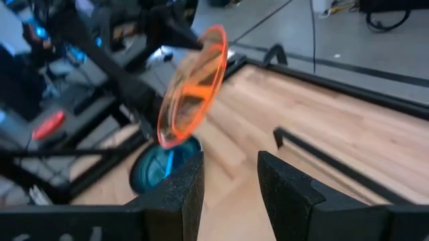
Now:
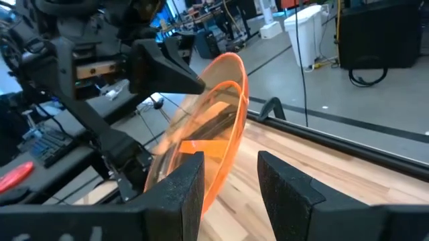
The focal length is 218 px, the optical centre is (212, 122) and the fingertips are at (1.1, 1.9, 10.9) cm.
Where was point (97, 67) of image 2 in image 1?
[125, 26]
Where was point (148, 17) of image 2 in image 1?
out of view
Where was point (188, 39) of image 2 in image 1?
[192, 1]
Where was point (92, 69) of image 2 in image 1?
[122, 29]
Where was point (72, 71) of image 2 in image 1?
[110, 32]
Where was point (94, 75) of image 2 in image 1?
[123, 33]
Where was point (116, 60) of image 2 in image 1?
[138, 21]
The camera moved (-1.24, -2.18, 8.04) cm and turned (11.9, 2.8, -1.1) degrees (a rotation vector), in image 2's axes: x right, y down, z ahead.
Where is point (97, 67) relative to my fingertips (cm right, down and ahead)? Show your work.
In image 1: (125, 26)
Lens distortion: small
Without the rotation = (125, 26) rotated by (-11.9, -2.8, 1.1) degrees = (120, 73)
Shift in x = 120 - 97 = 23 px
Pixels from centre = 120 - 212 = -92 px
Depth = (focal length * move right - pixels from centre * move ahead) / shift = (218 * (-1.24) - (-92) * 8.04) / 23 = (-270.32 - (-739.68)) / 23 = 469.36 / 23 = 20.4 cm
Right of the camera = (x - centre x) * depth / focal length = (97 - 212) * 20.4 / 218 = -10.8 cm
Down from the camera = (y - centre y) * depth / focal length = (67 - 122) * 20.4 / 218 = -5.1 cm
From the fingertips = (right, down, depth) - fingertips = (-10.8, -5.1, 20.4) - (1.1, 1.9, 10.9) = (-11.9, -7.0, 9.5) cm
Between the fingers? no
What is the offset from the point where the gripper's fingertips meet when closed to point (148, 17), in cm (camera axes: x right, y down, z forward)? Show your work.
In image 1: out of view, so can't triangulate
Depth by eye: about 24.9 cm
Right of the camera = (x - centre x) * depth / focal length = (148 - 212) * 24.9 / 218 = -7.3 cm
Down from the camera = (y - centre y) * depth / focal length = (17 - 122) * 24.9 / 218 = -12.0 cm
From the fingertips = (right, down, depth) - fingertips = (-7.3, -12.0, 24.9) - (1.1, 1.9, 10.9) = (-8.4, -13.9, 14.0) cm
Between the fingers? no
